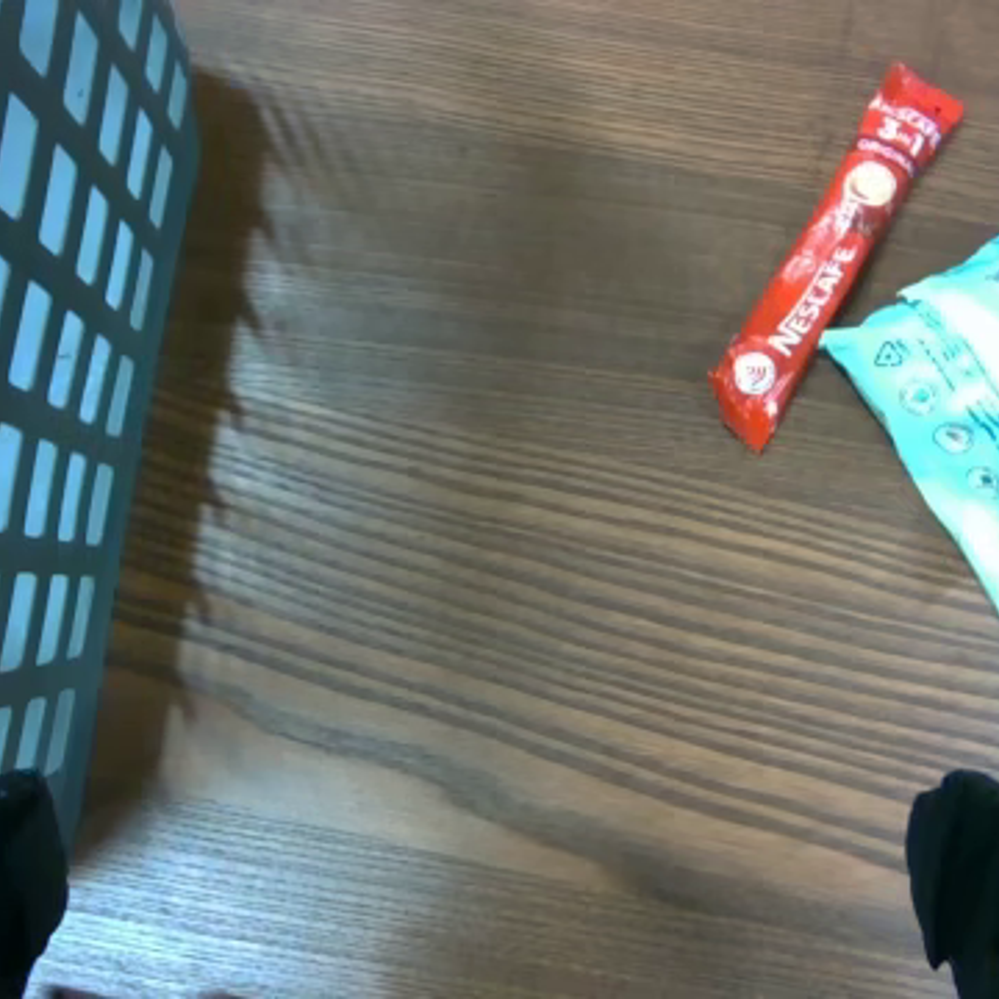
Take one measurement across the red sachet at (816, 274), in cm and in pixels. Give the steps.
Real size: about 15.0 cm
Opposite edges: (727, 424), (930, 86)
Apparent size = sqrt((930 - 727)^2 + (424 - 86)^2) = 394 px
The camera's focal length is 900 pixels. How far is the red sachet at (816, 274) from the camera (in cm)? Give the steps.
Depth = focal length * real size / apparent size = 900 * 15.0 / 394 = 34.3 cm
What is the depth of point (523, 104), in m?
0.35
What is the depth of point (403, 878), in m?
0.32
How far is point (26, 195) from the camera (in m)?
0.21
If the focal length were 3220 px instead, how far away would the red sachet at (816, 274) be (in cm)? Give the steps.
Depth = focal length * real size / apparent size = 3220 * 15.0 / 394 = 122.6 cm
